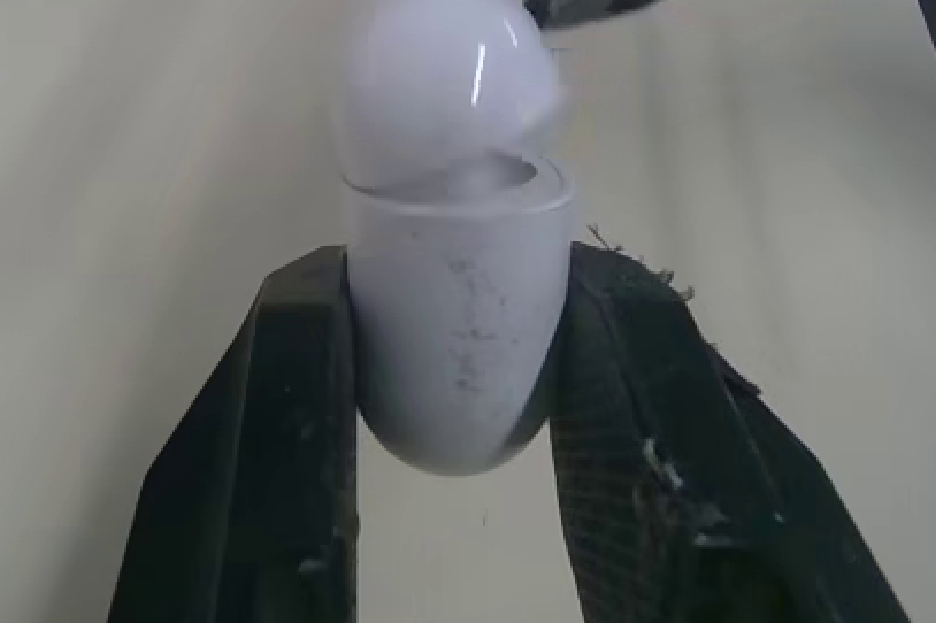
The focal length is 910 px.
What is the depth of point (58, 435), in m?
0.207
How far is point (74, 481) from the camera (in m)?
0.200
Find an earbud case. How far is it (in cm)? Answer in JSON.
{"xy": [449, 336], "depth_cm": 7.4}
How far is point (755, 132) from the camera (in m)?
0.339
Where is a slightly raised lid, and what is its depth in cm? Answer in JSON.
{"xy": [433, 67], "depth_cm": 7.3}
